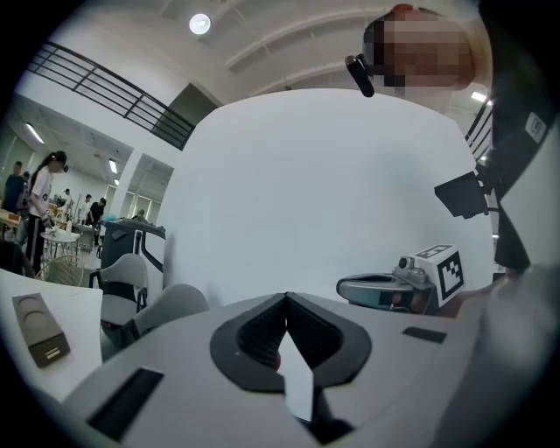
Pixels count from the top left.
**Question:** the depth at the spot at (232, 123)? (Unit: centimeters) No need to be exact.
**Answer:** I'd estimate 140 centimeters.

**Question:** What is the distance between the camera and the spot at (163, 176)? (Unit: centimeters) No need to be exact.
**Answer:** About 280 centimeters from the camera.

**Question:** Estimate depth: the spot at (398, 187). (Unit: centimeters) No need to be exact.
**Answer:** It's about 47 centimeters away.

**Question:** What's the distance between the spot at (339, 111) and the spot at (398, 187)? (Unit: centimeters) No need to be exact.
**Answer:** Straight line: 68 centimeters.

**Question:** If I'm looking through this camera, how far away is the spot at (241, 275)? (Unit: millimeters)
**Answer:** Approximately 751 millimeters.

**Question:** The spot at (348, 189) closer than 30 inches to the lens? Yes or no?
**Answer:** Yes.

